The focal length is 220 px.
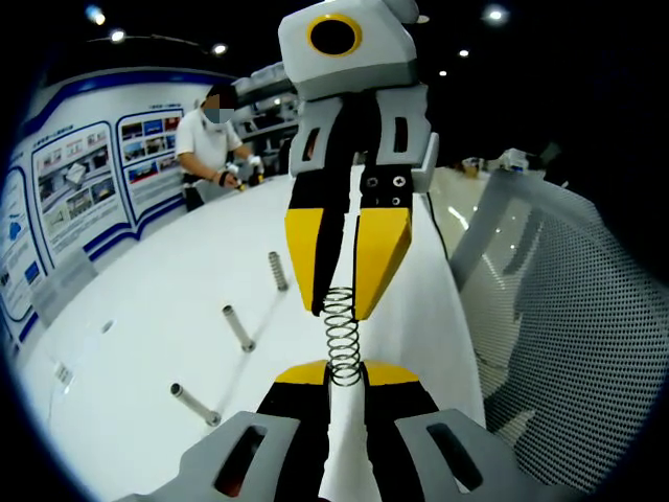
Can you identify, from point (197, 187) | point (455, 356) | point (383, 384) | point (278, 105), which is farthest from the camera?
point (278, 105)

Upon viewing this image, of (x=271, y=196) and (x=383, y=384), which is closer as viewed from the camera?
(x=383, y=384)

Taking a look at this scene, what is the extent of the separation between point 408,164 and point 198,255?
20.92 inches

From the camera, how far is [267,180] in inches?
60.20

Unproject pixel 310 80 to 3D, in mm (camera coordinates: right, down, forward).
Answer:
(-18, -103, 98)

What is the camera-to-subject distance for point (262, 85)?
178.7 centimetres

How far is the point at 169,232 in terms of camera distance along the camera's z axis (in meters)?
0.733

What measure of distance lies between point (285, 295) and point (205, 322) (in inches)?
4.89

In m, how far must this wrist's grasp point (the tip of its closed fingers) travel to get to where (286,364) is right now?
0.110

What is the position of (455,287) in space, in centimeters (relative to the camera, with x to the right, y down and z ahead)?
(15.0, 4.0, 26.4)

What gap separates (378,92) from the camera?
0.334 feet

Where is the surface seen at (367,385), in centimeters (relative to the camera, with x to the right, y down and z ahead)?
(1.1, 5.3, 8.1)

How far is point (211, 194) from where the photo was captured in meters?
1.234

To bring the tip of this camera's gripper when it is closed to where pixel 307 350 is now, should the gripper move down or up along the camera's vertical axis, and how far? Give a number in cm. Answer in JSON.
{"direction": "down", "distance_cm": 3.7}

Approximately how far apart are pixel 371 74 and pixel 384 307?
9.06 inches

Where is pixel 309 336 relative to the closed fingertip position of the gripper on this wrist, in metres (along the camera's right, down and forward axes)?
(-0.038, 0.027, 0.112)

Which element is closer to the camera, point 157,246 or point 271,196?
point 157,246

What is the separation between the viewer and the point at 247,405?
0.154 m

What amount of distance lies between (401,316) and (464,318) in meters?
0.074

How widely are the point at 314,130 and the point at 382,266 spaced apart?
8.8 cm

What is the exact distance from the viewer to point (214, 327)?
0.807 ft

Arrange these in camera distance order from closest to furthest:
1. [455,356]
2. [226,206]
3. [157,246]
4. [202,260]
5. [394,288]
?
[455,356] < [394,288] < [202,260] < [157,246] < [226,206]

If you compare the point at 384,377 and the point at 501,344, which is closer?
the point at 384,377

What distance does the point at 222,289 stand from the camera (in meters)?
0.323

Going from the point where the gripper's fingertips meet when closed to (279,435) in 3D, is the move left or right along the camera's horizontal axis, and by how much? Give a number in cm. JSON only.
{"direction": "left", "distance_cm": 2.1}

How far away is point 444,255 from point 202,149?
4.776ft

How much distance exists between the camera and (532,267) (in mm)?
176
